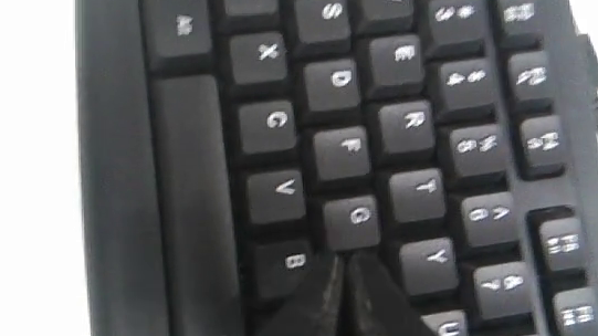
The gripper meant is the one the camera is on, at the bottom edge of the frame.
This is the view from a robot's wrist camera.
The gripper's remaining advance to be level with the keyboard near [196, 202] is 1 in.
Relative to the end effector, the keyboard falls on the left.
